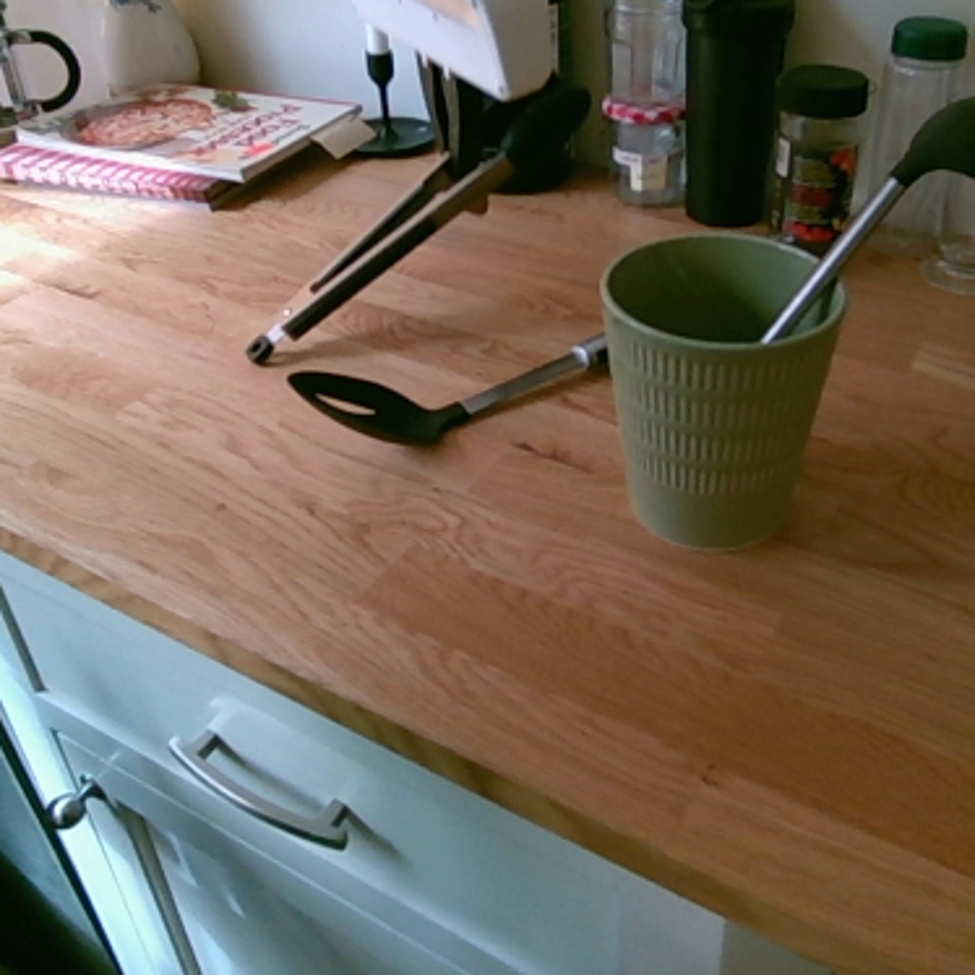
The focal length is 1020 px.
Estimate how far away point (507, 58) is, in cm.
62.2
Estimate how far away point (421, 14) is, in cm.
68.0
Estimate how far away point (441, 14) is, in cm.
66.2
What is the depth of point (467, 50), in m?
0.650
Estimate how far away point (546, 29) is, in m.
0.632
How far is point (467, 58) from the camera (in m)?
0.654
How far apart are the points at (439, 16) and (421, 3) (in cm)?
2.3
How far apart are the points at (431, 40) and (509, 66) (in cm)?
8.7
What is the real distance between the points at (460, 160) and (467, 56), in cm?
10.6
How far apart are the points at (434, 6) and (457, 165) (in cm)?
12.0
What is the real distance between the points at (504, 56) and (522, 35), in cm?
1.7
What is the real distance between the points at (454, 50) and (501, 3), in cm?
6.4
